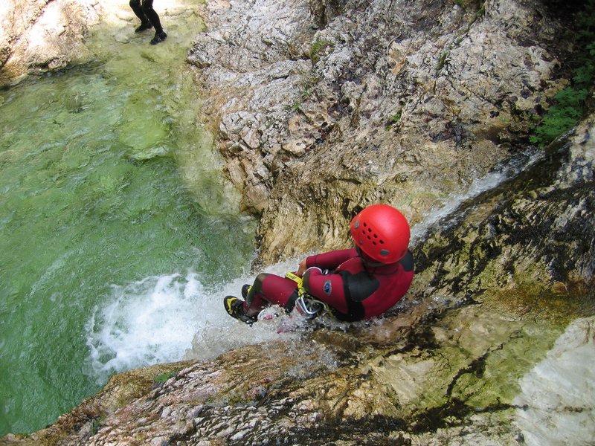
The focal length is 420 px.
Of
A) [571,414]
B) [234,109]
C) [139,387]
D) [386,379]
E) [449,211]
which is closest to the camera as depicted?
[571,414]

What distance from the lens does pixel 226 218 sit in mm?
5949

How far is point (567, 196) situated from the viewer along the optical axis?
10.1 feet

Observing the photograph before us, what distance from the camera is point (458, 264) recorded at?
3.35 m

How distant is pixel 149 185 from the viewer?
6.38 meters

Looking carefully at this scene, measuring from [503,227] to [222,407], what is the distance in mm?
2468

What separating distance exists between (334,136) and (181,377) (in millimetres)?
3563

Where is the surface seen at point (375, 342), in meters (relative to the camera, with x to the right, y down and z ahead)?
(0.57, 0.86, 3.01)

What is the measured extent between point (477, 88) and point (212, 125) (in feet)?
13.9

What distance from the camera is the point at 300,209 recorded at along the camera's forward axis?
16.6 feet

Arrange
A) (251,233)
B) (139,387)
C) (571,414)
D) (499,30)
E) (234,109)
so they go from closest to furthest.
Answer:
1. (571,414)
2. (139,387)
3. (499,30)
4. (251,233)
5. (234,109)

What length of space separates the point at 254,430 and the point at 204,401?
1.83 ft

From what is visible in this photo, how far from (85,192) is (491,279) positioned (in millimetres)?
5668

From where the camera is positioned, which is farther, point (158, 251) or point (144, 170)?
point (144, 170)

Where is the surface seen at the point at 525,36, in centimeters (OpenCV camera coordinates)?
(252, -207, 460)

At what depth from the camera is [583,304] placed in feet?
8.41

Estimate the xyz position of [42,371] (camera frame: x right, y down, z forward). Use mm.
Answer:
(-2668, 1550, 4352)

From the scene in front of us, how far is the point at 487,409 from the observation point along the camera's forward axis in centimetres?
224

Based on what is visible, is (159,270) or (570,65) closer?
(570,65)

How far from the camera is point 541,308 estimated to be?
2.72 m

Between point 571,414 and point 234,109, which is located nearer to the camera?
point 571,414

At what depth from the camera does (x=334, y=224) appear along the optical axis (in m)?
4.57

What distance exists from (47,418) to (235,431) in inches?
108
